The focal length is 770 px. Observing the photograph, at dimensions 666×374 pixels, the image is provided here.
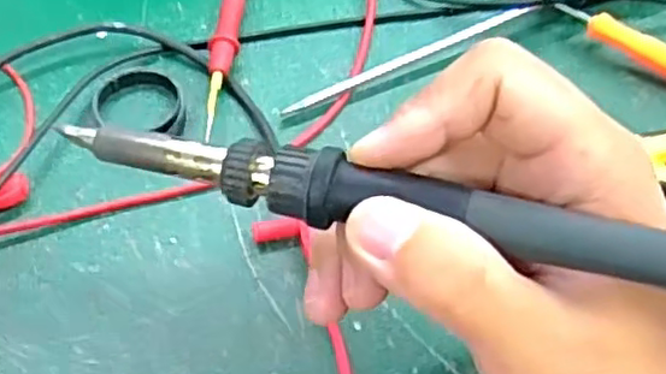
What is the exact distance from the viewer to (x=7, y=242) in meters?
0.312

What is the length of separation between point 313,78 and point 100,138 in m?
0.166

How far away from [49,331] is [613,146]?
0.698 ft

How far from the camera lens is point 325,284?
22.9 centimetres

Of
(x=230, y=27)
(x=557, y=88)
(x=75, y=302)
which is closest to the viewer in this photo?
(x=557, y=88)

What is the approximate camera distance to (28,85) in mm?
358

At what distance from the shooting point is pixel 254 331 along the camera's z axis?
0.301 m

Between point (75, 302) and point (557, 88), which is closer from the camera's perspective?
point (557, 88)

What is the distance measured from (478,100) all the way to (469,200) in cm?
2.5

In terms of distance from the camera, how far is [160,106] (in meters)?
0.360

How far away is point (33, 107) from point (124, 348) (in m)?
0.134

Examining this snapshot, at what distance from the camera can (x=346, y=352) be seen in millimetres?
297

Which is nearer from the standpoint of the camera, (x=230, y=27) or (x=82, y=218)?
(x=82, y=218)

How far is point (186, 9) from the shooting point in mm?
396

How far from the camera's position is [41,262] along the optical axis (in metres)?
0.308

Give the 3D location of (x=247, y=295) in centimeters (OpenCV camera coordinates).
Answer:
(-3.5, 4.4, 30.9)

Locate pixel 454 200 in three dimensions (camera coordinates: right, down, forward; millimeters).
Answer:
(30, 3, 203)

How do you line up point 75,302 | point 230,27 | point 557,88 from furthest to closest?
point 230,27 → point 75,302 → point 557,88

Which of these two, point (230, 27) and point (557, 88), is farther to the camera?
point (230, 27)

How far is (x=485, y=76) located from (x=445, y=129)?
0.016 meters

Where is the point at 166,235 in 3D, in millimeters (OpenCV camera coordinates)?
(-71, 21, 321)

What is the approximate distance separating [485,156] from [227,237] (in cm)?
13.7

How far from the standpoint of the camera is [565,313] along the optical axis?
200 millimetres
